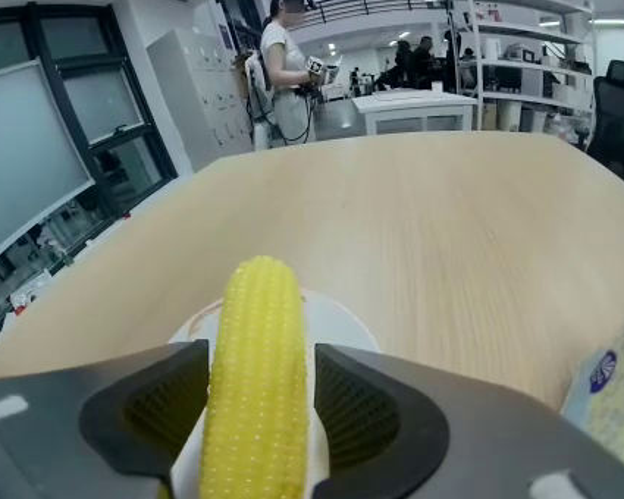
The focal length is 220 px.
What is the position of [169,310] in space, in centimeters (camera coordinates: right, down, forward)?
(-13.8, 6.3, 18.7)

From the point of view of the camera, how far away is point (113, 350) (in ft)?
0.50

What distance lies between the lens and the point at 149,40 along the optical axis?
1.26 meters

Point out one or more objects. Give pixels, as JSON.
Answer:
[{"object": "yellow corn cob", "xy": [256, 398]}, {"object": "small white plate", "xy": [339, 325]}]

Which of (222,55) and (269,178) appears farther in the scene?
(222,55)

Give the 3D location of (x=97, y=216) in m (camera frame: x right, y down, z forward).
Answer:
(-1.878, -0.273, 1.383)

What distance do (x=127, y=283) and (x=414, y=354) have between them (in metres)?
0.32

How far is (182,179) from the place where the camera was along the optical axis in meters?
2.13

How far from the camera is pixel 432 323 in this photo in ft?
0.49

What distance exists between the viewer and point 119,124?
1.45 metres

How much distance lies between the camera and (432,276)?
180 mm

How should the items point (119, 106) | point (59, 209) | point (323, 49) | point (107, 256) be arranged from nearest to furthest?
point (107, 256) → point (59, 209) → point (119, 106) → point (323, 49)

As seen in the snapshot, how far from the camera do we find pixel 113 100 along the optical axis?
4.345 feet

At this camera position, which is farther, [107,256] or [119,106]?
[119,106]

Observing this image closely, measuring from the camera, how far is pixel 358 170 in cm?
36.5

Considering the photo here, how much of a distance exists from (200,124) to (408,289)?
2.33 metres

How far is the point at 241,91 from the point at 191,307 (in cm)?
348.2

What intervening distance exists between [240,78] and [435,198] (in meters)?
3.61
